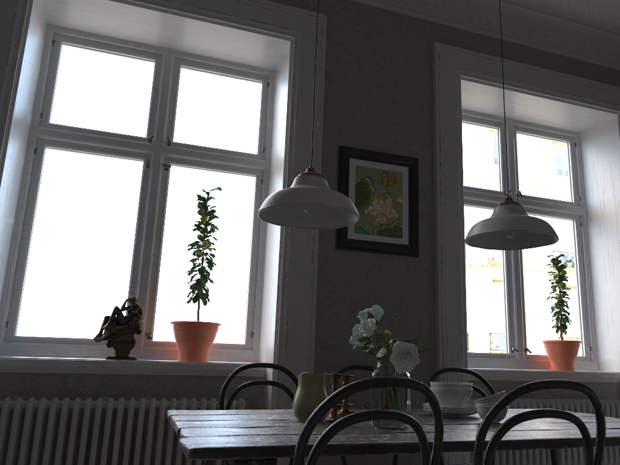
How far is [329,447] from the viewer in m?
1.44

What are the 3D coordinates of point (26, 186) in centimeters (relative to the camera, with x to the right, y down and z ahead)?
(-165, -25, 288)

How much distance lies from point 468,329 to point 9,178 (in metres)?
6.43

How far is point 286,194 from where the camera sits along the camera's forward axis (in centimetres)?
185

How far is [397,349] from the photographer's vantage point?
1.72 metres

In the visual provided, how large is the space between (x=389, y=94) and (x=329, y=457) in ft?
6.98

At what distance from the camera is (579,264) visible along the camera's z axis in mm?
4088

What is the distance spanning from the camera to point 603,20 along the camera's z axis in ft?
12.3

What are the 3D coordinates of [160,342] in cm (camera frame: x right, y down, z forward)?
(-96, 61, 297)

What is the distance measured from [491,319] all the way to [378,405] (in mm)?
6547

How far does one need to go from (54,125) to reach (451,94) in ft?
7.85

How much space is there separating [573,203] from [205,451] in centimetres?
368

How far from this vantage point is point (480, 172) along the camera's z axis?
8.37m

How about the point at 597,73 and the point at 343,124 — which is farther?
the point at 597,73

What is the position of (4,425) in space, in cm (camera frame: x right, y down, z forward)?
(-148, 87, 241)

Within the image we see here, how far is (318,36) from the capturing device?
3213mm

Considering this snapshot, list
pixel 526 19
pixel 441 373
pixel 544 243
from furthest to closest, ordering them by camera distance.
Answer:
1. pixel 526 19
2. pixel 441 373
3. pixel 544 243

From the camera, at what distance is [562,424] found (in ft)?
6.80

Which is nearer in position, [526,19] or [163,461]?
[163,461]

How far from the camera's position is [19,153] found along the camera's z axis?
277 cm

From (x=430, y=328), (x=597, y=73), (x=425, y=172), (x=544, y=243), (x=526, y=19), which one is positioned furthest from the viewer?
(x=597, y=73)

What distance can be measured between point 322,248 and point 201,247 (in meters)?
0.67

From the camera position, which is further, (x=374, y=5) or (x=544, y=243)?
(x=374, y=5)
